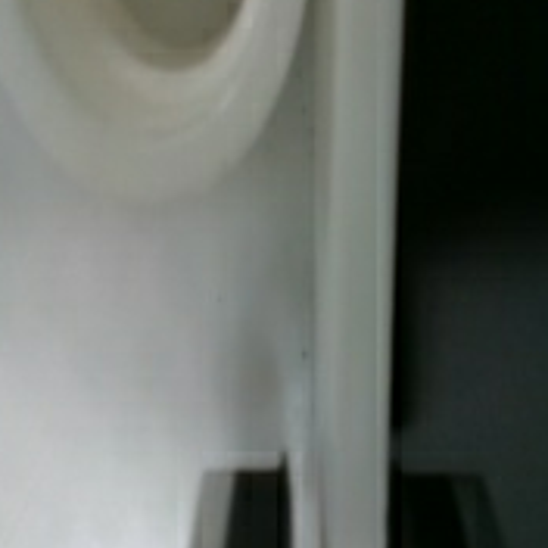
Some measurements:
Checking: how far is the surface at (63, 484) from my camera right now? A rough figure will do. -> 4in
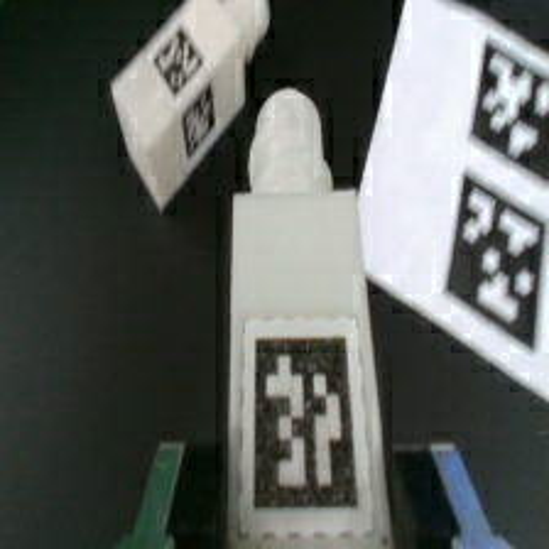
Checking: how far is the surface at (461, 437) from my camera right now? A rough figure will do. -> 7in
